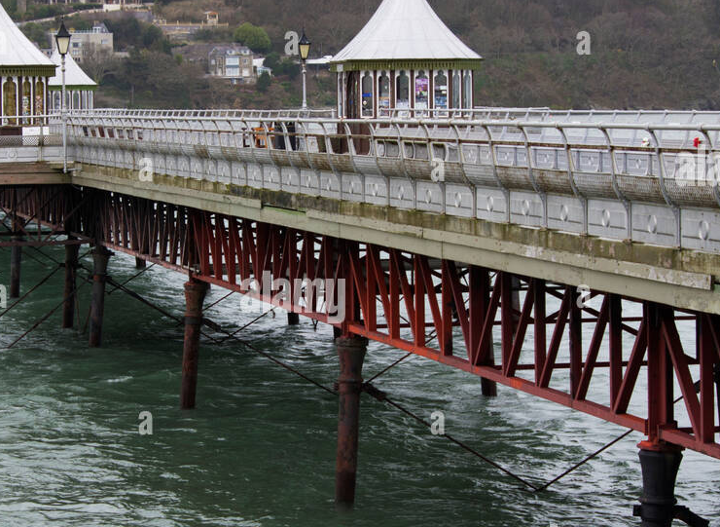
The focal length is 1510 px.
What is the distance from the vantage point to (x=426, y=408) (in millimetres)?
33226

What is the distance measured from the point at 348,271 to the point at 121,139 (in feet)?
42.8

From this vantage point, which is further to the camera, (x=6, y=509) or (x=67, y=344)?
(x=67, y=344)

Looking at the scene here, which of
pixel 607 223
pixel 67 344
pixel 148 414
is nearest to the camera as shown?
pixel 607 223

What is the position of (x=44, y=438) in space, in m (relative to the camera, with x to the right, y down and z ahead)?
(-6.37, 3.53, 30.02)

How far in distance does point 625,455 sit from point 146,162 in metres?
12.5

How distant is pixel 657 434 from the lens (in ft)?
55.2

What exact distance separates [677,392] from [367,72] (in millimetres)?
10468

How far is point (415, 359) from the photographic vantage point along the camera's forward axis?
132 ft

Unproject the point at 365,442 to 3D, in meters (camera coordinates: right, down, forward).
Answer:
(0.11, 3.54, 29.73)

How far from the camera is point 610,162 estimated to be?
17.5m

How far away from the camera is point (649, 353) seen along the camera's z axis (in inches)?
669

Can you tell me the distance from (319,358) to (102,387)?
253 inches

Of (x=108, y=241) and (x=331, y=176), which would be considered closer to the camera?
(x=331, y=176)

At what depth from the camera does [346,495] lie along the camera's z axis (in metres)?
25.0

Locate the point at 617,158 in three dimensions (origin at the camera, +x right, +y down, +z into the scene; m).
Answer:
(3.13, -1.27, 18.61)

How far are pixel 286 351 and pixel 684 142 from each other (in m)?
16.4

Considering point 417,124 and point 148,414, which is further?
point 148,414

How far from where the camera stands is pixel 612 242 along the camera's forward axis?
17.1m

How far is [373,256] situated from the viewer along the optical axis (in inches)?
953

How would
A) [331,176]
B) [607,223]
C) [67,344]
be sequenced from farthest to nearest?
[67,344] → [331,176] → [607,223]

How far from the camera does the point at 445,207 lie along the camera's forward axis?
21097 millimetres

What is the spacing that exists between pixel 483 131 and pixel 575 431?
278 inches
